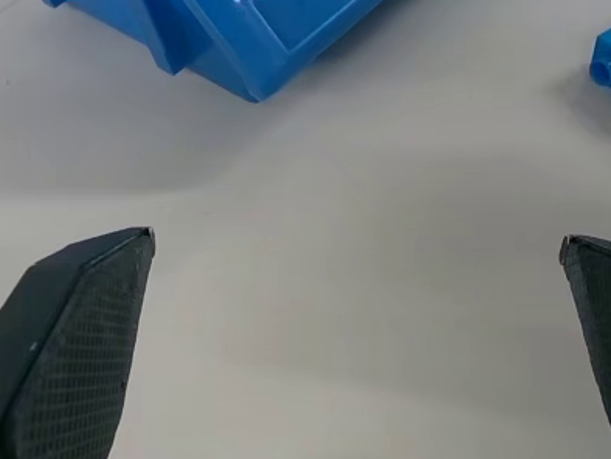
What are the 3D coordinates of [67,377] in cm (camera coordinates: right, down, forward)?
(-2.6, 1.6, 6.8)

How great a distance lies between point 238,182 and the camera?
0.674 ft

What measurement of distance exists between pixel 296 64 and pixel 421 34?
0.066 meters

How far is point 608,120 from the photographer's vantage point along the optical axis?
0.621 ft

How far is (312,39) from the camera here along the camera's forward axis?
0.191m

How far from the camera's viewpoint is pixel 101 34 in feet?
0.919

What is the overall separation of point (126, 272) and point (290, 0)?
12.7 centimetres

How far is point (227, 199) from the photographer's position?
0.202 meters

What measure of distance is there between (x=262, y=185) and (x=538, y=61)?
106mm

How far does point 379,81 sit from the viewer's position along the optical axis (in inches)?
8.70

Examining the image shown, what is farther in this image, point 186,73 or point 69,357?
point 186,73

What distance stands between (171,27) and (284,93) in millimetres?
47

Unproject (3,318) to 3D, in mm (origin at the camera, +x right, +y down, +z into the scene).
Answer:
(-33, 10, 68)

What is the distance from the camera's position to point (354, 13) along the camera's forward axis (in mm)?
200

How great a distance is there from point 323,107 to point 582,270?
0.140 m

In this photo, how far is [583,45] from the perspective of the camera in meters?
0.210

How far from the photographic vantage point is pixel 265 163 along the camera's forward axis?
0.684 feet

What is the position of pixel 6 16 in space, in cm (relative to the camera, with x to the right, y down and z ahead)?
(-15.4, -11.1, 31.3)
